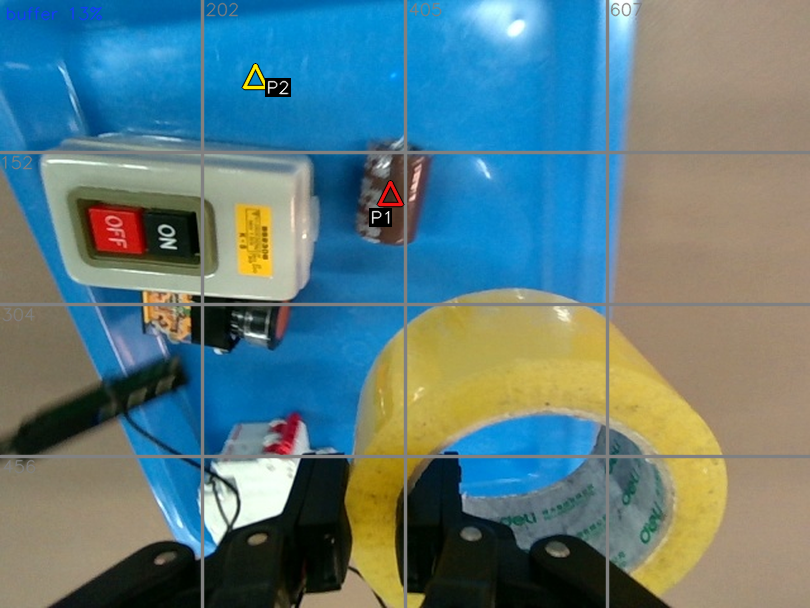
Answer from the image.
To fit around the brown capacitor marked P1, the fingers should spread three centimetres.
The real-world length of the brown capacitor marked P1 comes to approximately five centimetres.
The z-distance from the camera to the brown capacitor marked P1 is twenty-two centimetres.
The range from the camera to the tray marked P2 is twenty-two centimetres.
